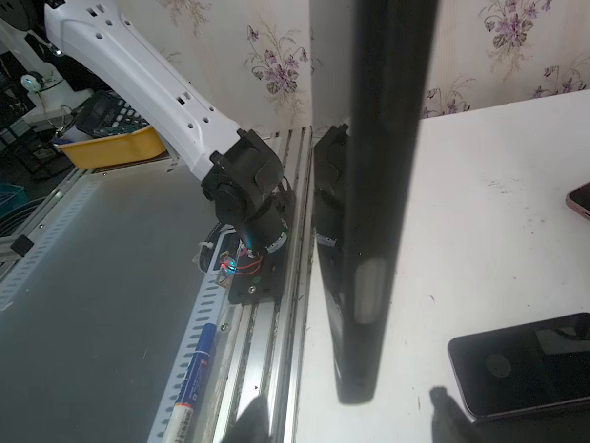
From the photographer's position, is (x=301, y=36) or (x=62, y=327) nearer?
(x=62, y=327)

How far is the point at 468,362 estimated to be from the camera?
11.43 inches

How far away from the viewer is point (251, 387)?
355mm

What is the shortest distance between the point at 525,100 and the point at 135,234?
79.6cm

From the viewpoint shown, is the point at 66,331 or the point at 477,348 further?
the point at 66,331

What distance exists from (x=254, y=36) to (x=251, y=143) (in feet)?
1.054

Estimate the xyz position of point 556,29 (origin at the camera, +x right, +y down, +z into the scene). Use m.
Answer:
(0.482, -0.331, 0.540)

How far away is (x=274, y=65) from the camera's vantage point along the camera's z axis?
2.152 ft

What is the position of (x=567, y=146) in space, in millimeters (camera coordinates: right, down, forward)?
(425, -110, 453)

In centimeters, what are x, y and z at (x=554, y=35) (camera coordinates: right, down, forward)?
(48.4, -32.4, 54.7)

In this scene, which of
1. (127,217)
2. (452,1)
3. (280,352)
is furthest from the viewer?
(127,217)

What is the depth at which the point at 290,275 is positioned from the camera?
0.445m

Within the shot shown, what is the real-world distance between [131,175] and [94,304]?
0.338 m

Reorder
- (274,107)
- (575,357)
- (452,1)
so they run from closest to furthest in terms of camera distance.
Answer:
(575,357)
(452,1)
(274,107)

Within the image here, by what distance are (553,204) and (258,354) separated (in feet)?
1.361

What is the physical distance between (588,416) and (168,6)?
0.777m

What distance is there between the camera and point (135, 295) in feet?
1.663

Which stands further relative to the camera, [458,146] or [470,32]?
[470,32]

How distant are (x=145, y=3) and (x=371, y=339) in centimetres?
71.7

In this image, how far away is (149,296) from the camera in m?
0.496

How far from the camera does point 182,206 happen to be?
2.085 ft

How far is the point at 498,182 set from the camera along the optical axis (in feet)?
1.462

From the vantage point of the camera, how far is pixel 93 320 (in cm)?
49.6
